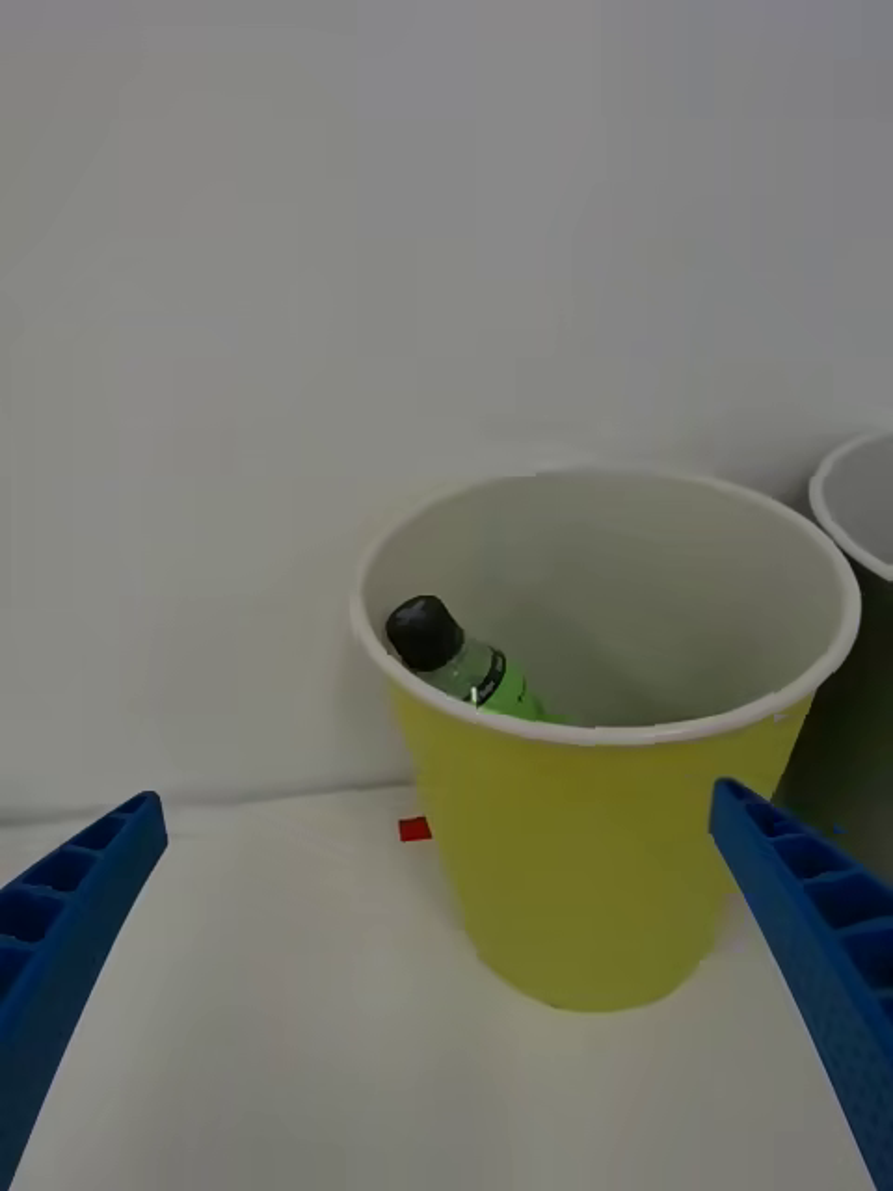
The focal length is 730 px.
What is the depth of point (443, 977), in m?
0.40
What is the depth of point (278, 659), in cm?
45.5
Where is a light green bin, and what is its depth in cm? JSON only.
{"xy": [596, 875], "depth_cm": 30.2}
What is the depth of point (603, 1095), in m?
0.35
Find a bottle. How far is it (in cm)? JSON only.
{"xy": [467, 661], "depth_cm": 32.5}
